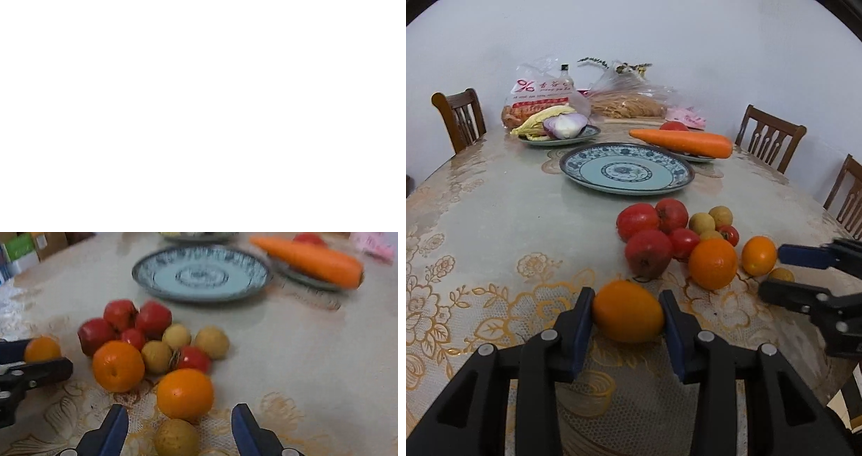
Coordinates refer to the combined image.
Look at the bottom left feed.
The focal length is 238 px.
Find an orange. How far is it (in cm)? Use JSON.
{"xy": [186, 394], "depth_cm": 13.0}
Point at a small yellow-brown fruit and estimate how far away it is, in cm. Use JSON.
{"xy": [176, 442], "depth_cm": 11.4}
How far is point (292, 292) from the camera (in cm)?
27.1
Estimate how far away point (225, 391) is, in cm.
16.4
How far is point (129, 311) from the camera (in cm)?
19.7
